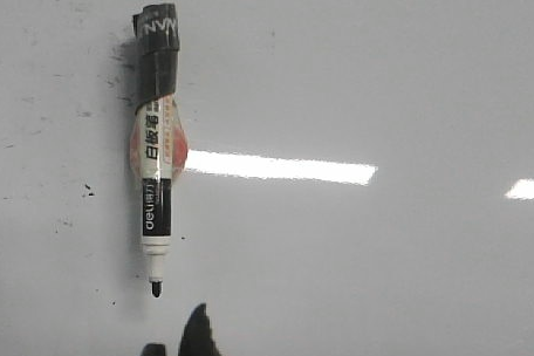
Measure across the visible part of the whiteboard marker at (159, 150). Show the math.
Real size ≈ 1.7 cm
Edge pixels: (138, 150), (173, 150)
Size in pixels = 173 − 138 = 35 px
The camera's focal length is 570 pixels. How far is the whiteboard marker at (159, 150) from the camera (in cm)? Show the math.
Distance from the camera = focal length × real size / size in pixels = 570 × 1.7 / 35 = 27.7 cm
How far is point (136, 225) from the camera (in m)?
0.300
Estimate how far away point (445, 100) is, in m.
0.304
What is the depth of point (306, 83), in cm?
29.8
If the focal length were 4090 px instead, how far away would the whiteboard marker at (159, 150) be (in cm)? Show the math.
Distance from the camera = focal length × real size / size in pixels = 4090 × 1.7 / 35 = 198.7 cm
